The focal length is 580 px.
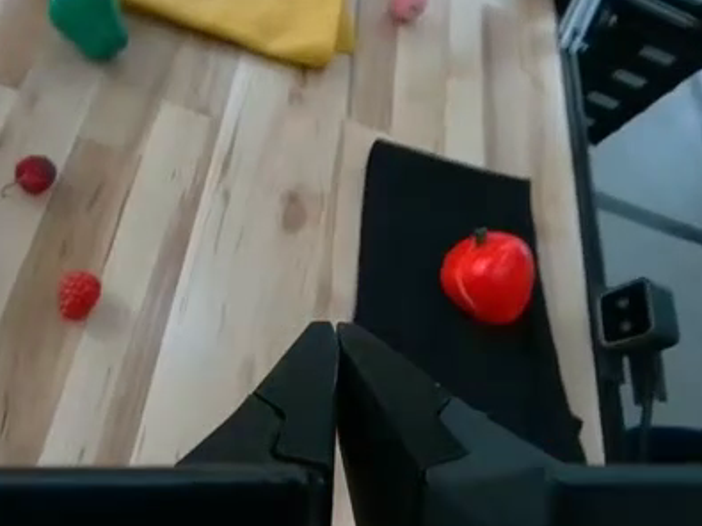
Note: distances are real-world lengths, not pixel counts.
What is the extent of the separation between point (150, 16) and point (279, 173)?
0.159m

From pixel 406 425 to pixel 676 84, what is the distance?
850mm

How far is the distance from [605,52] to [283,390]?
0.792 m

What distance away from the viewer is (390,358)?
0.089 meters

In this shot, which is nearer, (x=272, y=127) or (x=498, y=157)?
(x=272, y=127)

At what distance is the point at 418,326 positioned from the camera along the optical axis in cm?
39.9

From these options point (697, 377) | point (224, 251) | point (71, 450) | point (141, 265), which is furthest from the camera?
point (697, 377)

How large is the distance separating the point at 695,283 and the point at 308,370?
7.199ft

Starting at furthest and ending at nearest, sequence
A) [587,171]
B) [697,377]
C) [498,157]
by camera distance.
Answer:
[697,377]
[587,171]
[498,157]

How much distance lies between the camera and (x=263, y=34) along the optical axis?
1.466ft

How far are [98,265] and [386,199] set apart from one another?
20.9cm

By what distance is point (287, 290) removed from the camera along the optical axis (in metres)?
0.376

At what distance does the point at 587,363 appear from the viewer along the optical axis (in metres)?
0.454

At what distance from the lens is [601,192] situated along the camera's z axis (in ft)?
6.442

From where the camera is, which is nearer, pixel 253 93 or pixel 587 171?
pixel 253 93

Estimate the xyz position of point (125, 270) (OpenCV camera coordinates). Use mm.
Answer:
(-136, 5, 335)

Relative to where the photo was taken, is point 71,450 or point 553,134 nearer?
point 71,450

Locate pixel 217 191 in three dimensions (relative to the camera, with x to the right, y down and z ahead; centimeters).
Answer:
(-9.1, -4.9, 38.4)

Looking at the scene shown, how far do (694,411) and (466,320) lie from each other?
164.0cm

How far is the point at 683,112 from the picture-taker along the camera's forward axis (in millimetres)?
2386

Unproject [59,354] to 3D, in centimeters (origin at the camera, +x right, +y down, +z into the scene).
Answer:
(-16.0, 5.0, 30.2)

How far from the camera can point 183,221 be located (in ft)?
1.195

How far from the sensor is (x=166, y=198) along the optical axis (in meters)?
0.366
